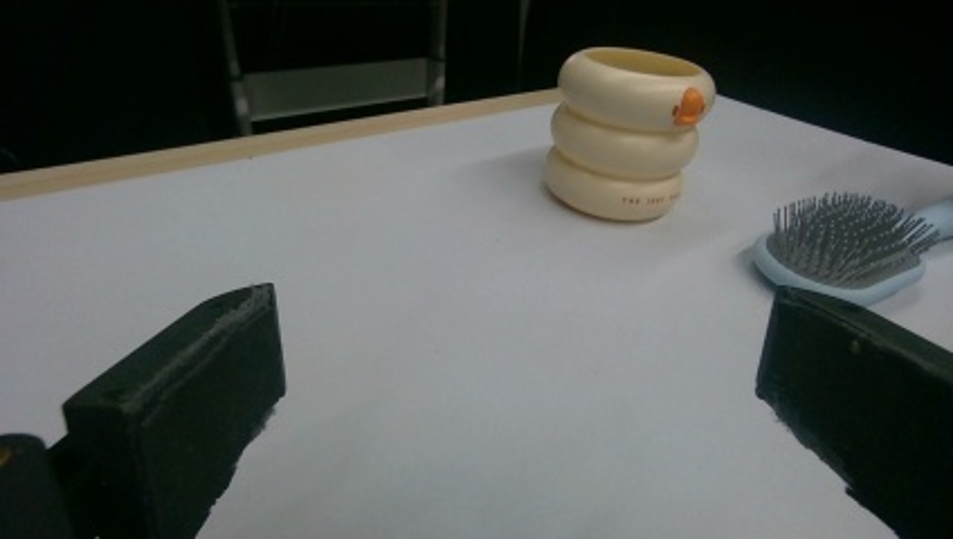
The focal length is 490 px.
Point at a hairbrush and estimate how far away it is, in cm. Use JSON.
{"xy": [843, 241], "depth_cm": 29.5}
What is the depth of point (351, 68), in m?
1.673
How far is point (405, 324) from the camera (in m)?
0.243
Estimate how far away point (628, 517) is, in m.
0.172
